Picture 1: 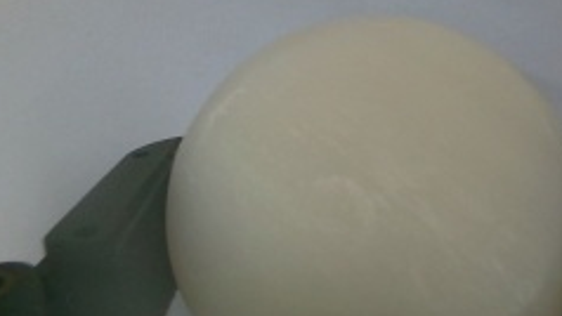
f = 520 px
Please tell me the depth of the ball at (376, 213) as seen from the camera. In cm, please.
Depth: 6.9cm.
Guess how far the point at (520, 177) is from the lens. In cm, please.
That's 7.0cm.
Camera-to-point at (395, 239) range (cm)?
6.7cm.
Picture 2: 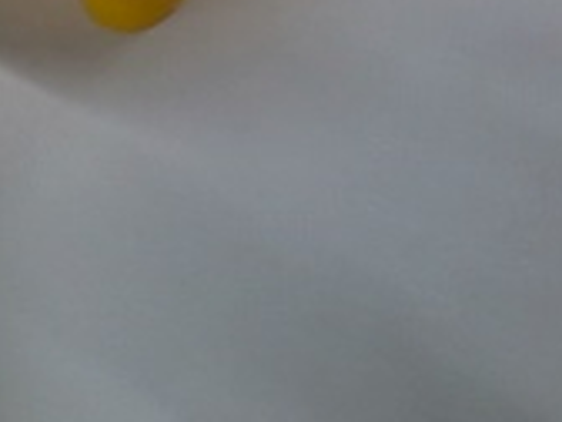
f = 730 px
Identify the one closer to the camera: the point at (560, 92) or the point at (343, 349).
The point at (343, 349).
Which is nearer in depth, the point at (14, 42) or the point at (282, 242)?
It's the point at (282, 242).
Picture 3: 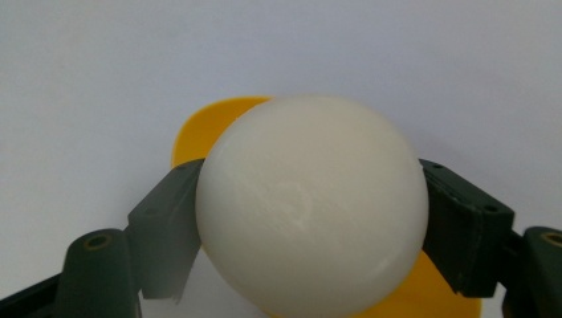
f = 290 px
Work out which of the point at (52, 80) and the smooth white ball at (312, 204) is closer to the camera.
The smooth white ball at (312, 204) is closer to the camera.
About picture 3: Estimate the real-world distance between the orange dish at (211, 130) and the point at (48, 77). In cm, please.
Close to 17.9cm.
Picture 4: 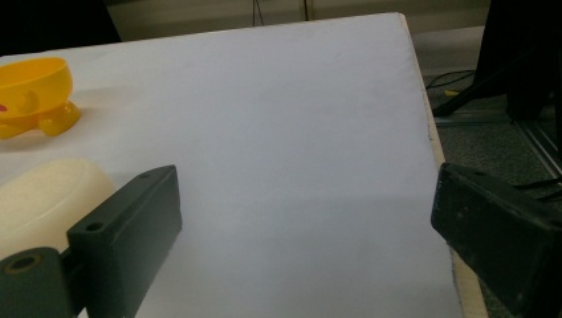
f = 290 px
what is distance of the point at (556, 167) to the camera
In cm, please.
The depth is 108.8cm.
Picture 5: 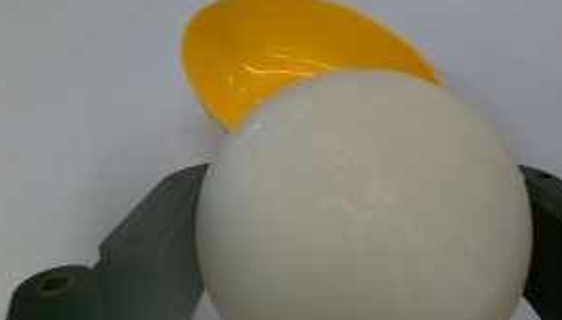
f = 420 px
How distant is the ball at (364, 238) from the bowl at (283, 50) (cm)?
Close to 15.0cm.
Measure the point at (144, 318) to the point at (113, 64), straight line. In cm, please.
About 23.5cm apart.
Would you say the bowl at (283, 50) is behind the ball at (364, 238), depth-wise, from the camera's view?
yes
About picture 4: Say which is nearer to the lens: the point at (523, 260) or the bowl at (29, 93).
The nearer one is the point at (523, 260).
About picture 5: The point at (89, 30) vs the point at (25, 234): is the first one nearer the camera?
no
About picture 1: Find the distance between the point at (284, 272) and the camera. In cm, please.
Roughly 6.9cm from the viewpoint.
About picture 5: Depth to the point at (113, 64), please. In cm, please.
About 27.2cm from the camera.
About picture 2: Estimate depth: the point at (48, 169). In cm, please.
Depth: 17.1cm.
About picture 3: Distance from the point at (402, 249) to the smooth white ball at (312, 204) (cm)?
Roughly 2.5cm.
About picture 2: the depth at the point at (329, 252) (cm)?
It's about 16.0cm away.
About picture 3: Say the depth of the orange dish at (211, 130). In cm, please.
The depth is 13.2cm.
